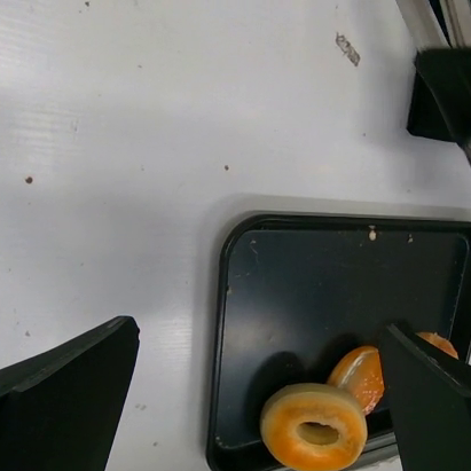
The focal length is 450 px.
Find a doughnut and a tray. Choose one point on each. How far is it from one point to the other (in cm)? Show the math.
Doughnut: at (313, 423), depth ≈ 41.4 cm
Tray: at (311, 285), depth ≈ 41.7 cm
Offset in the image plane ≈ 12.7 cm
Depth offset = 41.7 - 41.4 = 0.3 cm
Straight-line distance = √(offset in the image plane² + depth offset²) = √(12.7² + 0.3²) = 12.7 cm
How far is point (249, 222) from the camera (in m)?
0.344
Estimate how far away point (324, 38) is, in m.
0.356
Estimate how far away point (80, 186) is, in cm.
29.3
